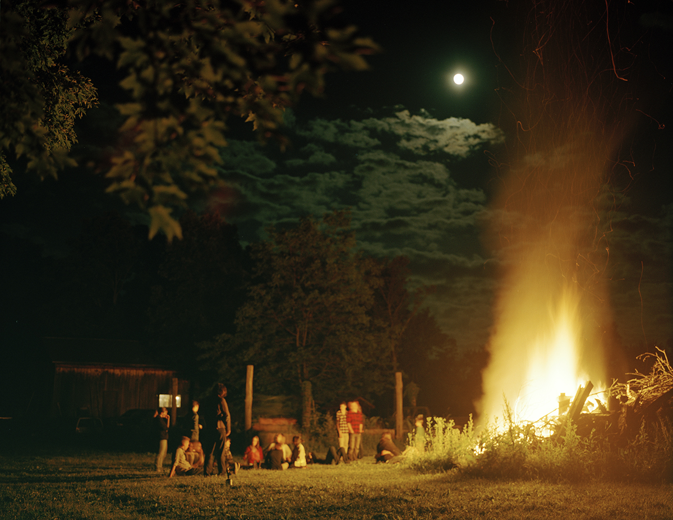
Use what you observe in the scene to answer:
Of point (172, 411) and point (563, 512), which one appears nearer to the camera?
point (563, 512)

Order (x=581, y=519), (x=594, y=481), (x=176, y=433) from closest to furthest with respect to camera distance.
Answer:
(x=581, y=519) → (x=594, y=481) → (x=176, y=433)

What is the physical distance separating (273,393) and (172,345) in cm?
1503

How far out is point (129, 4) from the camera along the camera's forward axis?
4.36 meters

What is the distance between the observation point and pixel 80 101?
33.1ft

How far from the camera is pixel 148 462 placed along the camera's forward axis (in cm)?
1778

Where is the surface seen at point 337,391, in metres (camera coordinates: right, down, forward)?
(0.04, 5.98, 27.80)

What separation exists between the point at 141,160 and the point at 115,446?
2255 cm

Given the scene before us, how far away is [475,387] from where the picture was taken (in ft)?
154

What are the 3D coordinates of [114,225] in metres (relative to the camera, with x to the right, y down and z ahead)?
(-18.62, -2.92, 51.16)

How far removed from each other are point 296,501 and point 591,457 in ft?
20.2

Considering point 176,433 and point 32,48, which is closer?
point 32,48

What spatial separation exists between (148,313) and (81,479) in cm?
3090

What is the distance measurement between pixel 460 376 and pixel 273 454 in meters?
43.8

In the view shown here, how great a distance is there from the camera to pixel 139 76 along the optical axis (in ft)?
10.8

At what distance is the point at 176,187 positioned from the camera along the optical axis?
10.8 feet

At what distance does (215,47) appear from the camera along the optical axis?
3393 millimetres

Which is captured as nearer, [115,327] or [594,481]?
[594,481]

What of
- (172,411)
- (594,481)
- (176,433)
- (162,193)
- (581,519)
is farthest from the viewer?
(172,411)

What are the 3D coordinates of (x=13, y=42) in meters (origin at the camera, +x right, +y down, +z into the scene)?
(-2.13, -1.44, 4.02)

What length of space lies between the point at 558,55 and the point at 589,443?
9.61 metres

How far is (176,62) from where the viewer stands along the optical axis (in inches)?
140

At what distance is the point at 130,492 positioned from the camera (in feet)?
35.2
